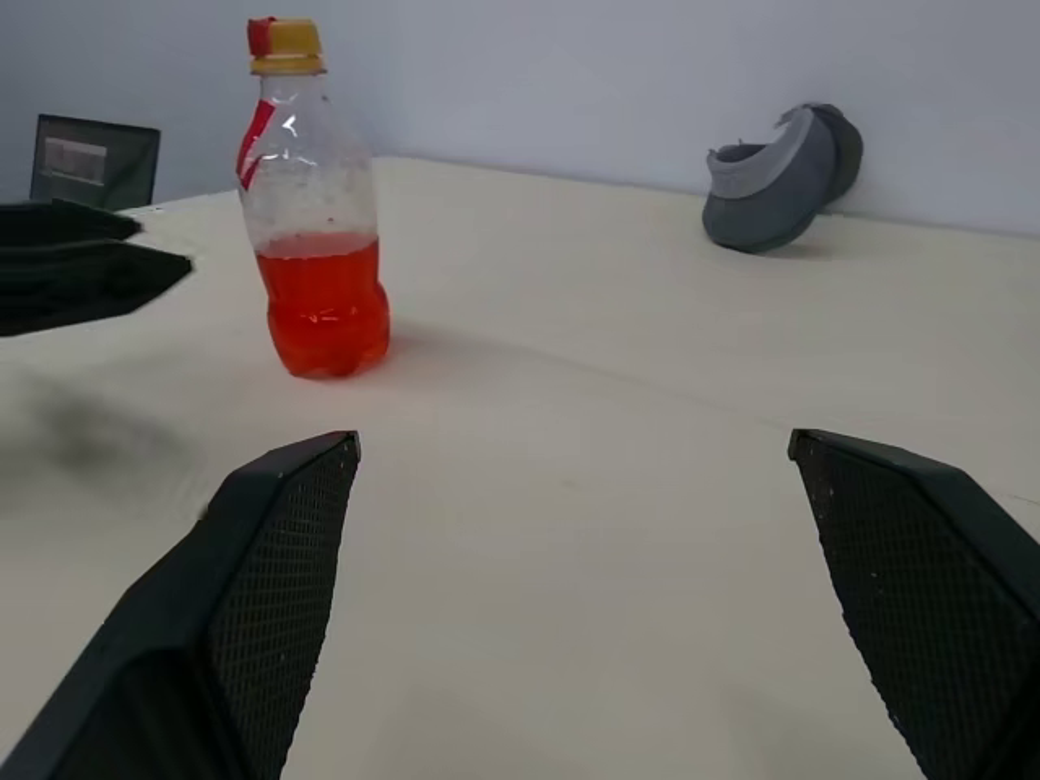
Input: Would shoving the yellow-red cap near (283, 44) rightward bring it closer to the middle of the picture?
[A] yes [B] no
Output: [A]
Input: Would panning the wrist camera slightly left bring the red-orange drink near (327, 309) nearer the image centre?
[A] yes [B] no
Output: [A]
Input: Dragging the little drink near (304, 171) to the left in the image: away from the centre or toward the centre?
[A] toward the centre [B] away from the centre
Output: [B]
